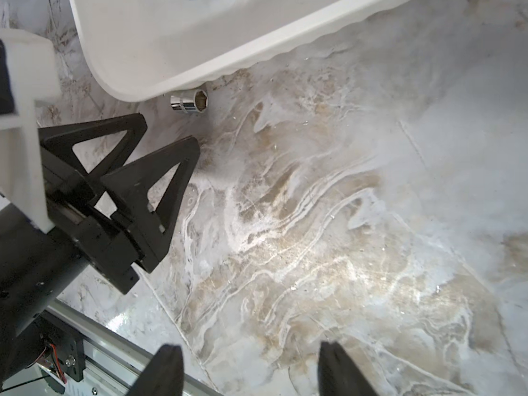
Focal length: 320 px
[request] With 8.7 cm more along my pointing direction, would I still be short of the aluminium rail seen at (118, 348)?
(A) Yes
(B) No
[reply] A
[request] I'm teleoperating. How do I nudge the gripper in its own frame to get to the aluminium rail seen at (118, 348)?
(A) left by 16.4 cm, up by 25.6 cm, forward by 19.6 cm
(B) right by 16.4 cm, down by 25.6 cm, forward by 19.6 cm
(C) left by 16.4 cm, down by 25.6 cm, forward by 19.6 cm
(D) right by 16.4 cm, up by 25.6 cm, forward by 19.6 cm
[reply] C
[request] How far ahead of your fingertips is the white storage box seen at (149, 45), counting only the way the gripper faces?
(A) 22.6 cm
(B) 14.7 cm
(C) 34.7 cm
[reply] A
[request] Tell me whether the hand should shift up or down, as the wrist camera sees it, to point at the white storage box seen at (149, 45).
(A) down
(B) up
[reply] B
